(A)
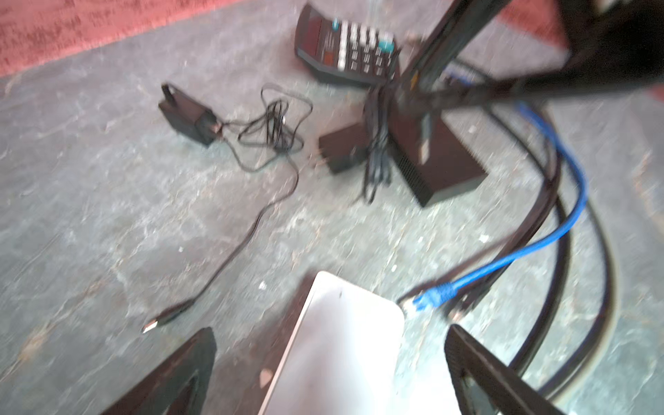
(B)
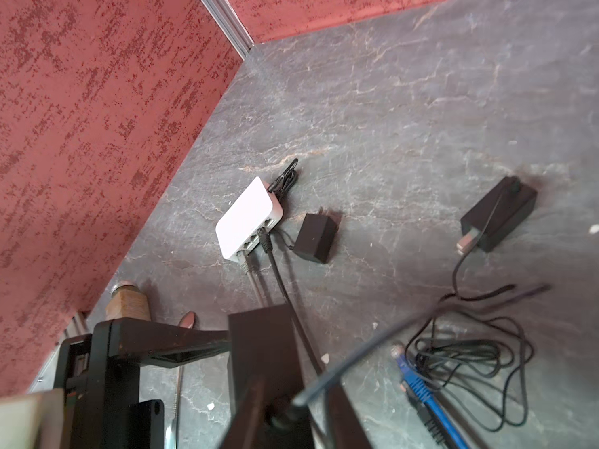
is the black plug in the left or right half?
right
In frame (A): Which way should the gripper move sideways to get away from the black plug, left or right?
right
